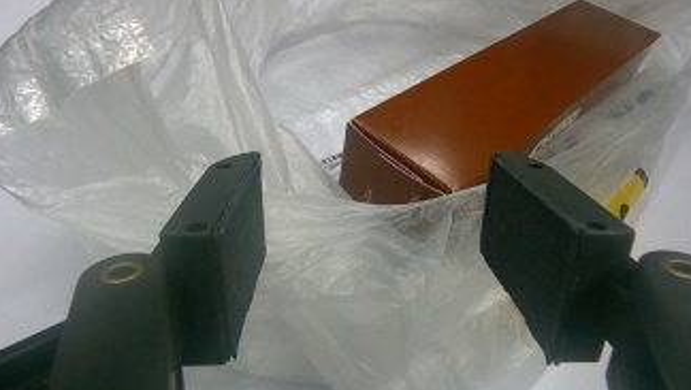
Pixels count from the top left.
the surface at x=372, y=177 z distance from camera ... 173 millimetres
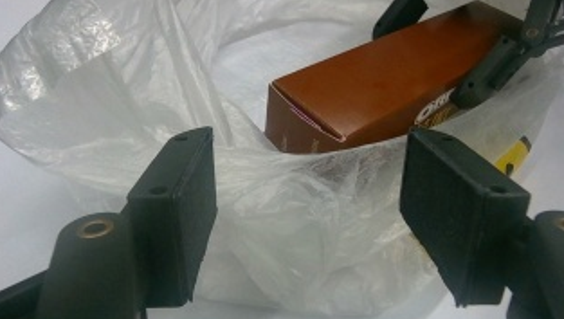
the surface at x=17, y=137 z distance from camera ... 105 millimetres
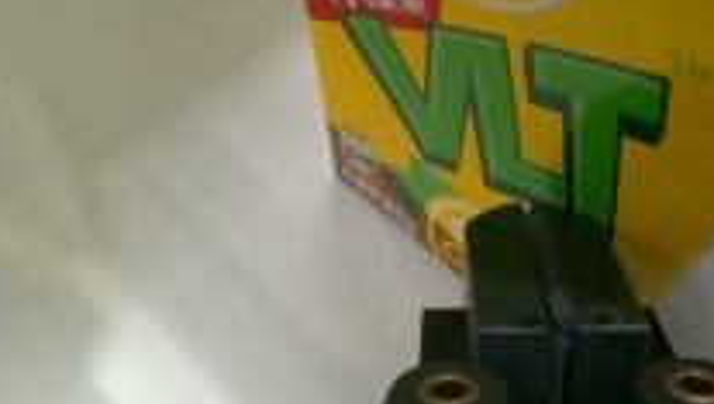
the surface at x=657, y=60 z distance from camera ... 63 millimetres
